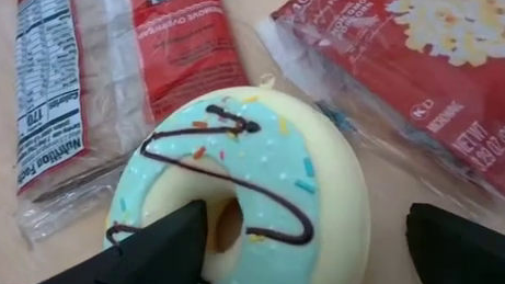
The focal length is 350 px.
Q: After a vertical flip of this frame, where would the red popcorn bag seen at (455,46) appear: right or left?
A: right
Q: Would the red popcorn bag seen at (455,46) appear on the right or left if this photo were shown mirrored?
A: left
